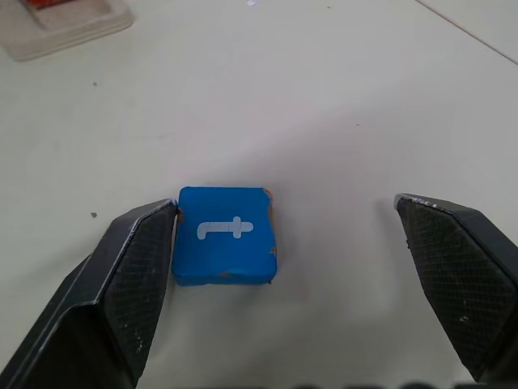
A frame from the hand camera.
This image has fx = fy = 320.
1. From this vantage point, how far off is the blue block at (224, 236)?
9.7 cm
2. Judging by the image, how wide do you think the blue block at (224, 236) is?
3.0 cm
